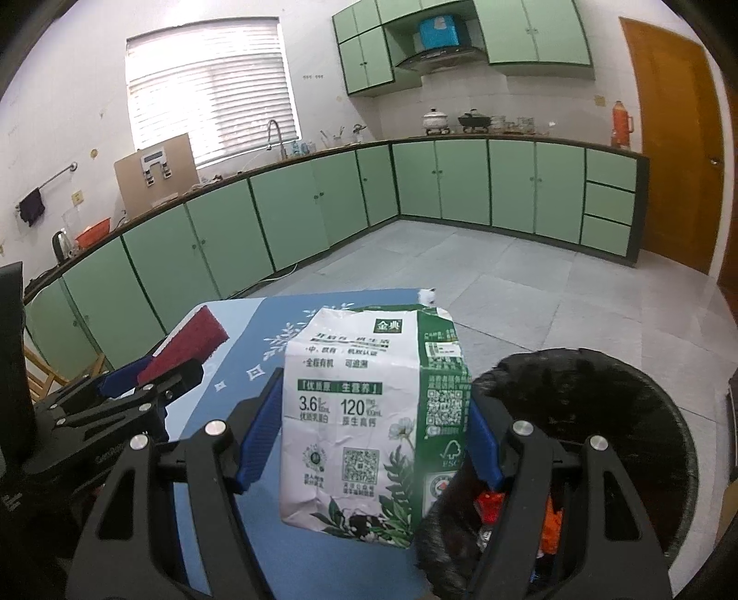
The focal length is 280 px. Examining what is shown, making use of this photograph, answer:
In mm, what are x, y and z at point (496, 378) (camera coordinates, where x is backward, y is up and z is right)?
(-286, -86, 140)

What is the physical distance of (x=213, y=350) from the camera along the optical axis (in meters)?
0.15

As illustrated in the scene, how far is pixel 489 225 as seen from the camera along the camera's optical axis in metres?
1.97

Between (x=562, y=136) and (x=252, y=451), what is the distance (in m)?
2.52

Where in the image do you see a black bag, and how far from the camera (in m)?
(600, 415), 0.259 m

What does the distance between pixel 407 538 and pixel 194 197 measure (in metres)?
1.72

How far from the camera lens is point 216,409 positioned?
33.2 cm

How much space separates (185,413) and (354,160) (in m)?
2.11

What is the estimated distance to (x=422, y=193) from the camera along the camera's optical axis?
2262 mm

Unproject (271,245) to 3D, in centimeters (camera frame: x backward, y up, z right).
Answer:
(-175.6, 37.2, -64.8)

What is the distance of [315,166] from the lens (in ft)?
5.85

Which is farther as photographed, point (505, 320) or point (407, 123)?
point (407, 123)

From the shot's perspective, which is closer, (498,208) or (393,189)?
(498,208)

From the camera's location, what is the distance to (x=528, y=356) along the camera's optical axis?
298 millimetres

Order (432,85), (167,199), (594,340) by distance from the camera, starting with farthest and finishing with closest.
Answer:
(432,85)
(167,199)
(594,340)

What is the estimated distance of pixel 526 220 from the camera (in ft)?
5.68

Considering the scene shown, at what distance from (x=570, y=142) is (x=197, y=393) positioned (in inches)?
81.34

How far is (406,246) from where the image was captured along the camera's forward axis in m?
2.00
